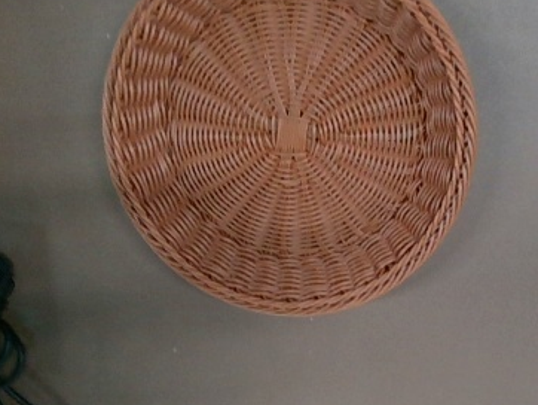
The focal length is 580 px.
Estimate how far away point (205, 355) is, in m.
0.57
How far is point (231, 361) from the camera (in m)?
0.57
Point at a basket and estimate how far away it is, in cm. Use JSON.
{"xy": [292, 99], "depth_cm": 47.9}
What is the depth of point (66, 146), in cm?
50.8
